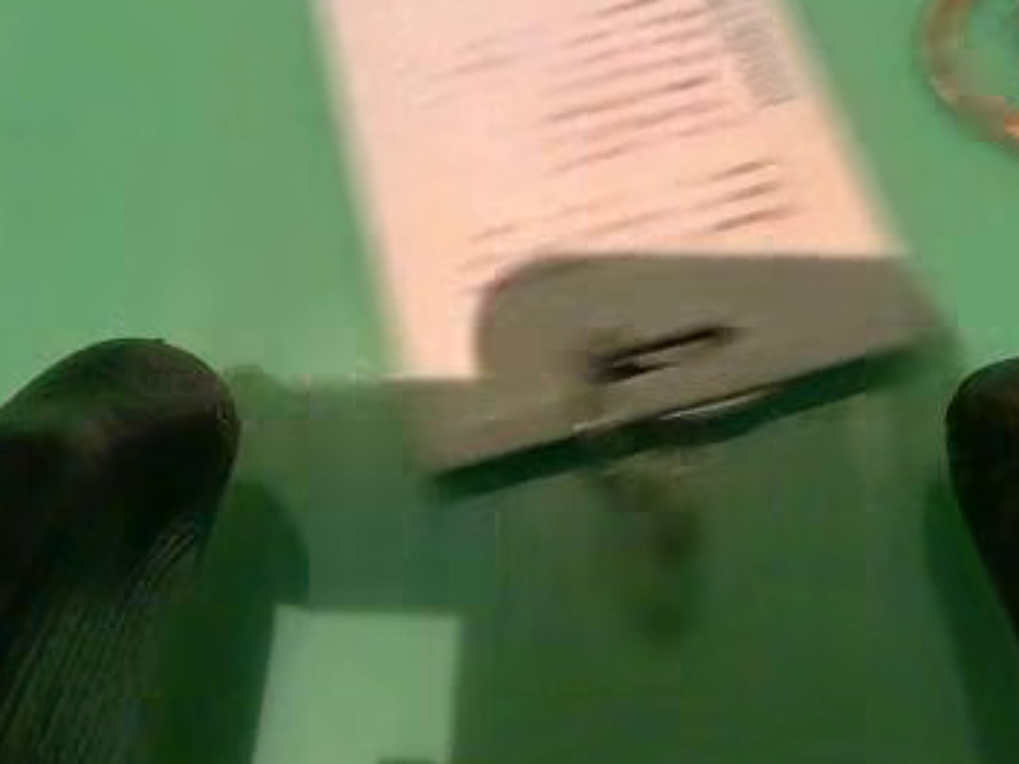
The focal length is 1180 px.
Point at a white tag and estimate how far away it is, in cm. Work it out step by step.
Position in the image: (568, 50)
Opposite edges: (349, 136), (788, 9)
Apparent size = sqrt((788 - 349)^2 + (136 - 9)^2) = 457 px
Real size ≈ 4.7 cm
Depth = focal length * real size / apparent size = 1180 * 4.7 / 457 = 12.1 cm
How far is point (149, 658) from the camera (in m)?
0.091
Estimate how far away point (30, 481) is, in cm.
7.1
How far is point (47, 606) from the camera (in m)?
0.067
